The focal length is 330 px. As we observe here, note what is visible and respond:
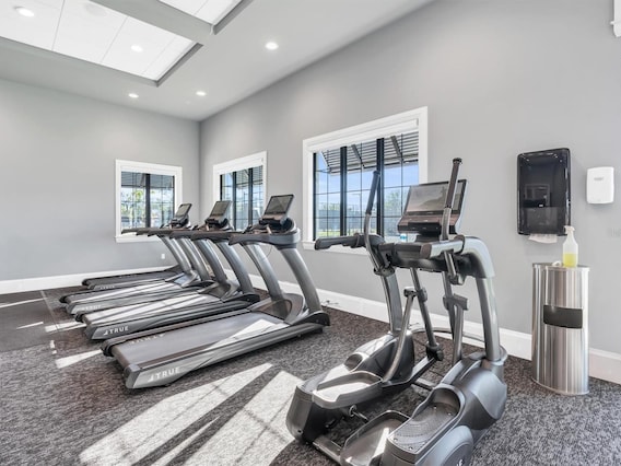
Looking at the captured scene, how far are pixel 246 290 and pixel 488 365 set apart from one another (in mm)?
3199

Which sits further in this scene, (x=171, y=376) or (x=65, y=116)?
(x=65, y=116)

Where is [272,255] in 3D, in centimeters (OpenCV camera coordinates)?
(-64, 37, 552)

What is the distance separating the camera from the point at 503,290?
307cm

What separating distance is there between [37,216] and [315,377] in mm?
6082

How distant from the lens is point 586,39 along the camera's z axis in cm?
264

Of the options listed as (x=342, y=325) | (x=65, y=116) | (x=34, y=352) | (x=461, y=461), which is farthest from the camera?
(x=65, y=116)

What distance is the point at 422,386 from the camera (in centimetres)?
222

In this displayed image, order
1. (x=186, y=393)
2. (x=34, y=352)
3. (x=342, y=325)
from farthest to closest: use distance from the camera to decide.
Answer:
(x=342, y=325) → (x=34, y=352) → (x=186, y=393)

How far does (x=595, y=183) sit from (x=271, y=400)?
2804 millimetres

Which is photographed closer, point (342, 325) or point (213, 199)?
point (342, 325)

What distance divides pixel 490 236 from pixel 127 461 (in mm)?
3213

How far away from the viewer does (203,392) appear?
227 centimetres

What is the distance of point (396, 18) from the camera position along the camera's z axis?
12.4 ft

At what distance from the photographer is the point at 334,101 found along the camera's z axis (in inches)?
179

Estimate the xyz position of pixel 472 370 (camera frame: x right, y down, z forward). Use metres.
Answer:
(0.88, 0.75, 1.84)

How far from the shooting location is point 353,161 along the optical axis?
462 cm

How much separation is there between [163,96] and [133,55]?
1341mm

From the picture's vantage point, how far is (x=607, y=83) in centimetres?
255

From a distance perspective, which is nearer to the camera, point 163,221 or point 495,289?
point 495,289

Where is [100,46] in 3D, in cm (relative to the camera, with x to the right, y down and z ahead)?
(-290, -256, 442)

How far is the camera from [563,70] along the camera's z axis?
2740 millimetres

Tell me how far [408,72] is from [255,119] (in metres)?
3.00
